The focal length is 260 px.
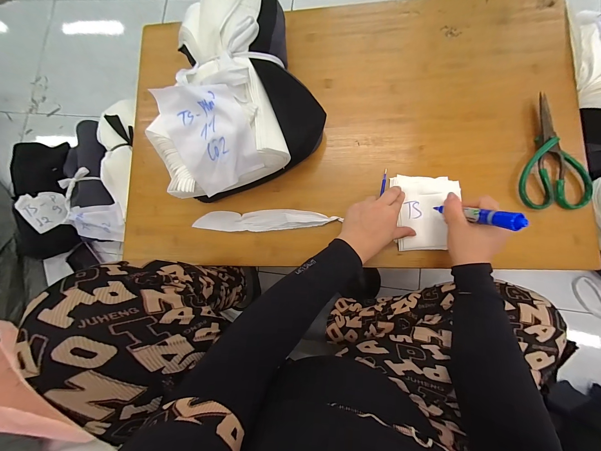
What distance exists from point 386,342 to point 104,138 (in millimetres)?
808

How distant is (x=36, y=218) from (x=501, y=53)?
108.3 cm

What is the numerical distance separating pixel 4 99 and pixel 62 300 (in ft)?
3.573

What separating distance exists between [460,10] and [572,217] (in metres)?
0.406

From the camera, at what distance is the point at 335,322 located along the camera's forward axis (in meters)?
0.473

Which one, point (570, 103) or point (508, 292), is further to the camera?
point (570, 103)

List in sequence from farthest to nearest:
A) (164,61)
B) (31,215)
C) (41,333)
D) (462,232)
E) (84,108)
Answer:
(84,108) → (31,215) → (164,61) → (462,232) → (41,333)

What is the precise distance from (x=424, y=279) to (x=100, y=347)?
0.611 metres

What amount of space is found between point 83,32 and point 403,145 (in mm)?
935

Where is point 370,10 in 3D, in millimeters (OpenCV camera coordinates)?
(136, -418, 496)

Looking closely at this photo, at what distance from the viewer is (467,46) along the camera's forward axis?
18.10 inches

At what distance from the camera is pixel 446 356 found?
360mm

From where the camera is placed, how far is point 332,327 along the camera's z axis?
0.472 meters

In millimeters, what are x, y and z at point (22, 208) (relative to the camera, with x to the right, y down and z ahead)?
(-693, -42, 636)

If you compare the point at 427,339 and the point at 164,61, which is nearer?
the point at 427,339

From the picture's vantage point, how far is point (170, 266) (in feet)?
1.037

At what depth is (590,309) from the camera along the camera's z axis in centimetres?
57.0

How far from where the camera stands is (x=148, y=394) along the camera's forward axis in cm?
24.2

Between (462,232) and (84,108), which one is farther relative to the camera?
(84,108)

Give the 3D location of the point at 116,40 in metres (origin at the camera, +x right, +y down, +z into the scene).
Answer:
(-0.530, -0.533, 0.736)

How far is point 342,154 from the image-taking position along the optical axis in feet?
1.496

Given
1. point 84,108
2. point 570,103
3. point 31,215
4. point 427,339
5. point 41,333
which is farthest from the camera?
point 84,108

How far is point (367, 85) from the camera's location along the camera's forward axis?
475 millimetres
